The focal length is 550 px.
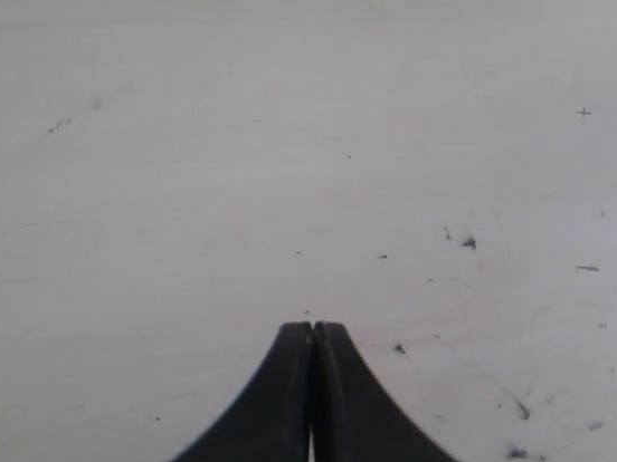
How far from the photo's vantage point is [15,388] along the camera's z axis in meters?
0.25

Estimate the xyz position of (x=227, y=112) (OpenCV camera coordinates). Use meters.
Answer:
(-0.047, -0.069, 0.317)

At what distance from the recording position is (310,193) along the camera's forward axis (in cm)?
30.3

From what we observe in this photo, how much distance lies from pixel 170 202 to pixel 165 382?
0.09 m

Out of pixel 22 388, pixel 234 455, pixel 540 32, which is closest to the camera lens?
pixel 234 455

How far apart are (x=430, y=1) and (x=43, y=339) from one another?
308mm

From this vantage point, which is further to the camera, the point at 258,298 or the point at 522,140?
the point at 522,140

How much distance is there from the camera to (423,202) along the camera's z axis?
30.9cm

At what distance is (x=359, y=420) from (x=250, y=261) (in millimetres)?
210

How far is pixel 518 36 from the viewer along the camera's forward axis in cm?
36.4

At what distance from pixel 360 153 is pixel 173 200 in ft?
0.35

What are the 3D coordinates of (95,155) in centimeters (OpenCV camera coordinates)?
(-11.4, -4.1, 29.7)

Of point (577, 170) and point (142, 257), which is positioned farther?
point (577, 170)

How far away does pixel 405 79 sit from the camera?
1.115 ft

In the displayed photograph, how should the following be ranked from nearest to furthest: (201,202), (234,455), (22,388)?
(234,455)
(22,388)
(201,202)

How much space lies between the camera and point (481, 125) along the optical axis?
13.12 inches

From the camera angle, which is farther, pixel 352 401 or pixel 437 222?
pixel 437 222

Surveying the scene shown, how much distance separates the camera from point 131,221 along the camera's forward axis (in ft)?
0.94

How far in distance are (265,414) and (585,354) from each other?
0.849 feet

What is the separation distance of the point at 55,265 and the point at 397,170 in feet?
0.62

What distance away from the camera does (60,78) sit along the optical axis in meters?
0.31

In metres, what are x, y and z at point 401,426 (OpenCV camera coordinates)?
(0.013, 0.027, 0.078)

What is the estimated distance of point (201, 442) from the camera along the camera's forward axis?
73mm
